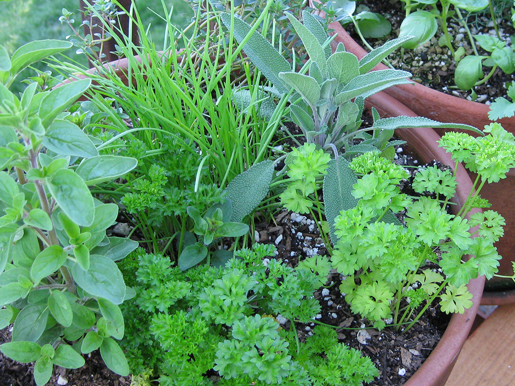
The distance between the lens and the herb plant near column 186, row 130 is 67.5 centimetres.
